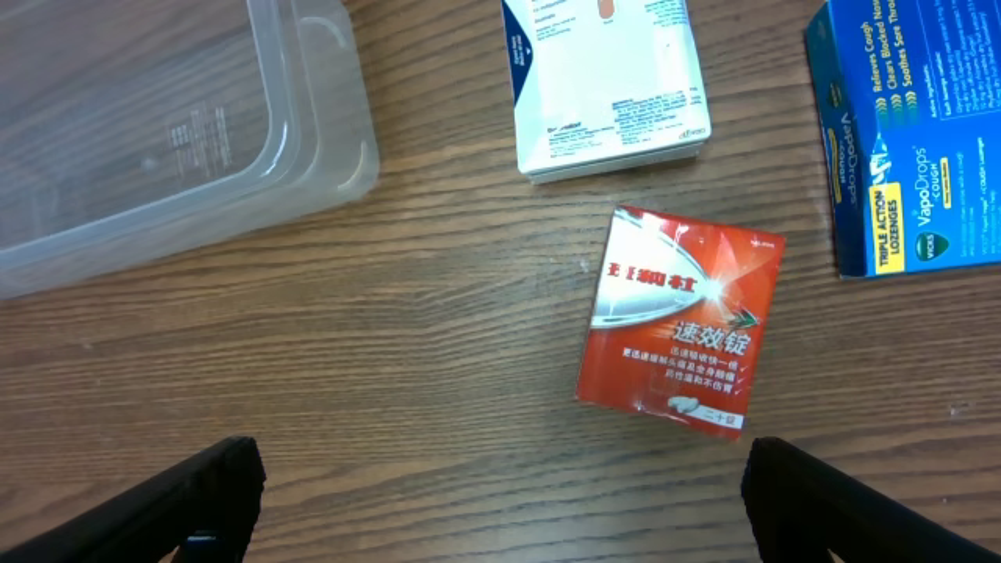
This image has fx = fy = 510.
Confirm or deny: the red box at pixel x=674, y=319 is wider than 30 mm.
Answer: Yes.
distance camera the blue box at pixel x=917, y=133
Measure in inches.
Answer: About 7.4 in.
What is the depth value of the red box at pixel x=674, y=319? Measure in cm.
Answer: About 21.1 cm.
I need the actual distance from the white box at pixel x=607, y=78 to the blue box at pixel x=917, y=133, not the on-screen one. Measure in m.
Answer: About 0.117 m.
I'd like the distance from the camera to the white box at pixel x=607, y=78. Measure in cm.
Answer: About 21.1 cm.
